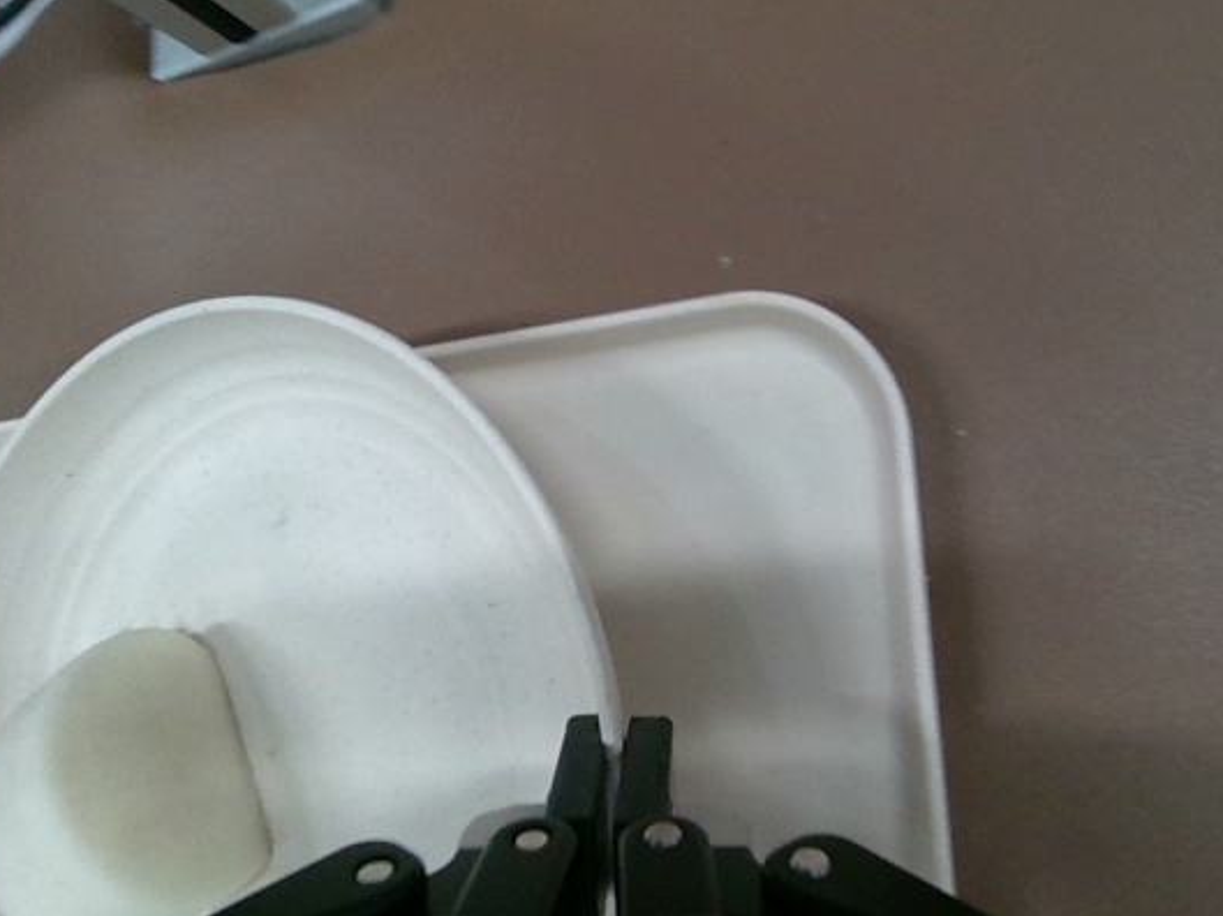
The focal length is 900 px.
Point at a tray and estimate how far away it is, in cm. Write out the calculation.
Pixel: (715, 447)
Opposite edges: (628, 313), (951, 885)
Size in pixels = sqrt((951 - 628)^2 + (885 - 313)^2) = 657 px
Physical size: about 13.5 cm
Distance = focal length * physical size / size in pixels = 900 * 13.5 / 657 = 18.5 cm
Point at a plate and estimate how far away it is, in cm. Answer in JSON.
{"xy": [253, 477], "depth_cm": 20.1}
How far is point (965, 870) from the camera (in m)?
0.17
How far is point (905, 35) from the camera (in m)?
0.20
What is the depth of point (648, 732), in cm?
15.1
